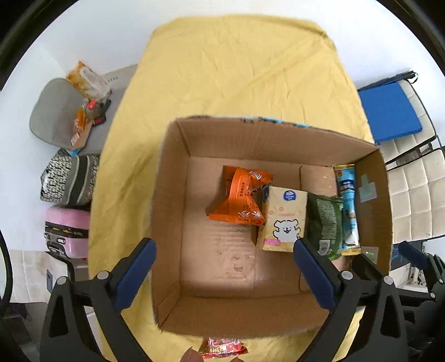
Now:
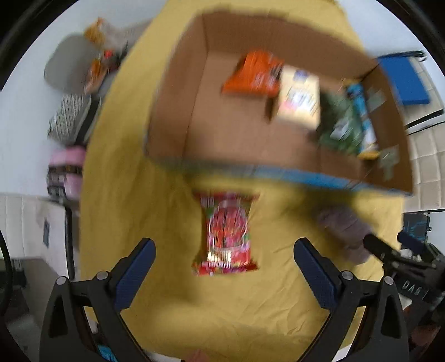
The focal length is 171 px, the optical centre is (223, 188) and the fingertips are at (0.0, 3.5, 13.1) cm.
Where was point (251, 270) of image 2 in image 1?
[242, 353]
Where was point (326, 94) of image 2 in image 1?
[314, 204]
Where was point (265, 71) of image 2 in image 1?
[251, 194]
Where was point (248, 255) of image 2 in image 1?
[239, 346]
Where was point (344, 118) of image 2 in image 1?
[329, 234]
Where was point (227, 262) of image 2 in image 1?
[224, 351]
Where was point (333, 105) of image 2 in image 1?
[321, 217]
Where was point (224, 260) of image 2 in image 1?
[221, 350]
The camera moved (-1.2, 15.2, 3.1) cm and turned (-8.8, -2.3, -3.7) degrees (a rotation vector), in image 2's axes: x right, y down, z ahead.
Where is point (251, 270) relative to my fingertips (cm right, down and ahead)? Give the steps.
In image 1: (242, 353)
Lens distortion: too large to triangulate
Depth by eye ≈ 20.1 cm
Right of the camera ≈ 3.5 cm
Down from the camera ≈ 10.5 cm
From the fingertips = (right, down, depth) - fingertips = (3.5, 10.5, 20.1) - (0.0, 3.5, 13.1) = (3.5, 7.0, 7.0) cm
Is that point where the fingertips would close? no
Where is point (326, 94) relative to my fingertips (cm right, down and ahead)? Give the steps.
In image 1: (314, 204)
Lens distortion: too large to triangulate
Depth by eye ≈ 21.5 cm
Right of the camera ≈ 17.0 cm
Down from the camera ≈ -15.6 cm
From the fingertips = (right, down, depth) - fingertips = (17.0, -15.6, 21.5) - (0.0, 3.5, 13.1) = (17.0, -19.1, 8.4) cm
Is that point where the fingertips would close? no
